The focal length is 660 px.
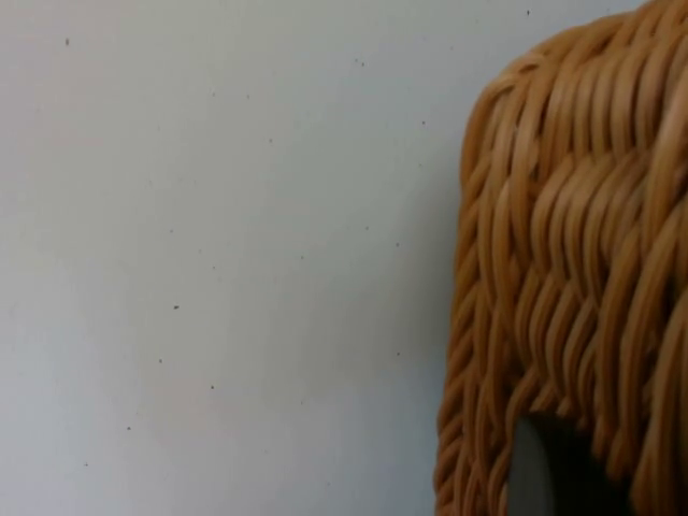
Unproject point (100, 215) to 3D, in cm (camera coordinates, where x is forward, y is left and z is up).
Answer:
(16.3, 6.1, 1.3)

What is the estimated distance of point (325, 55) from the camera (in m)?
0.192

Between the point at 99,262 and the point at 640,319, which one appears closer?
the point at 640,319

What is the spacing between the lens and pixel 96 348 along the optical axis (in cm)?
16.8

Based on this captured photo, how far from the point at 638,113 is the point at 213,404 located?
5.32 inches

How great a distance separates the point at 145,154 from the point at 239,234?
0.111ft

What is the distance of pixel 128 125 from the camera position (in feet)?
0.536

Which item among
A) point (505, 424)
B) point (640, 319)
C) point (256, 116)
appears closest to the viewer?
point (640, 319)

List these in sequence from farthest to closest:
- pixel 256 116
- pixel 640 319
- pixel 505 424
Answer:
pixel 256 116, pixel 505 424, pixel 640 319

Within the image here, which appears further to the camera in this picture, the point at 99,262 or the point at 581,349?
the point at 99,262

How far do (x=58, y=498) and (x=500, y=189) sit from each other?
5.24 inches

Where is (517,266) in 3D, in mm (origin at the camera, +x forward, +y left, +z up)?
(132, -34, 1)

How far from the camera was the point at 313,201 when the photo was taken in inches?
7.80

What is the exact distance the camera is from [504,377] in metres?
0.140

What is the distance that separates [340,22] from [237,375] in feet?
0.351

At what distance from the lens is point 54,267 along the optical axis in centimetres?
15.9

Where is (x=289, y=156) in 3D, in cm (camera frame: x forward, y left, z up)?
(19.0, 1.7, 3.3)

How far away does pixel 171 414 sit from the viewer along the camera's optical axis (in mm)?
183

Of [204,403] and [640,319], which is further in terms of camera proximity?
[204,403]

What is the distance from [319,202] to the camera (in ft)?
0.653

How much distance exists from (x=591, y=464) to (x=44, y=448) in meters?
0.131

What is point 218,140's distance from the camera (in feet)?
0.581

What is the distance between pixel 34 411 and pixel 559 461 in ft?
0.413
